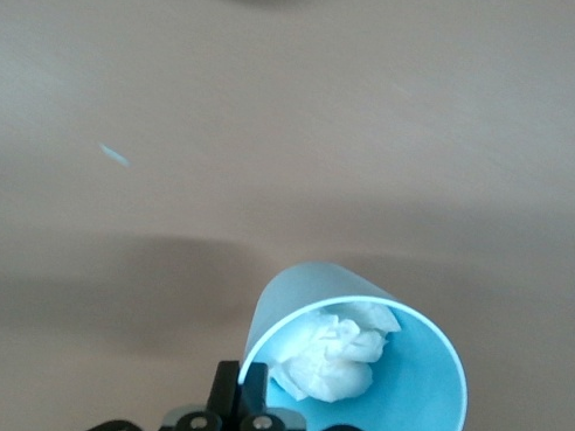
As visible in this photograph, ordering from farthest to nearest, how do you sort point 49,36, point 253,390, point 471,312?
point 471,312 > point 49,36 > point 253,390

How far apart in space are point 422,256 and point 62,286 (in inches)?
9.18

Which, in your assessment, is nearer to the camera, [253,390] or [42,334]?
[253,390]

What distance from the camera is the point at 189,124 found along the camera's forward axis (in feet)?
0.889

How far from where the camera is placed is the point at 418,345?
0.576 feet

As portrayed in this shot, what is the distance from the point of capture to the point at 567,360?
1.107ft

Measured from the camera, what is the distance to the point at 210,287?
11.33 inches

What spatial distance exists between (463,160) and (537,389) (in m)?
0.184

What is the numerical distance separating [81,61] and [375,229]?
0.205 metres

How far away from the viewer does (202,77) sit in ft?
0.880

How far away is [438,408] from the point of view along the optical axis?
15.6cm

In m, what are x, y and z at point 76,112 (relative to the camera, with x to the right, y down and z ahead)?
(-0.123, -0.060, 0.260)

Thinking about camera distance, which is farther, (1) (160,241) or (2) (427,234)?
(2) (427,234)

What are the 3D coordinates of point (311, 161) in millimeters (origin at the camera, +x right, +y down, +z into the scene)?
(15, -33, 286)

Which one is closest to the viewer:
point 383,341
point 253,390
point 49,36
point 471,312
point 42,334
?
point 253,390

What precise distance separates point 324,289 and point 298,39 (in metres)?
0.166

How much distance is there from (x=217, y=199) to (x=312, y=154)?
0.065 m

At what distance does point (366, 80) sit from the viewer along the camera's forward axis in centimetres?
28.3

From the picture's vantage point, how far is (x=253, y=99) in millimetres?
275

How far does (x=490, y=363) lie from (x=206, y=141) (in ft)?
0.833

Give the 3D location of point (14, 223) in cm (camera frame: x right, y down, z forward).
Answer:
(-16.4, 0.5, 26.4)

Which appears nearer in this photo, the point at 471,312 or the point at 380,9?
the point at 380,9

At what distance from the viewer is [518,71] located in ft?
0.978
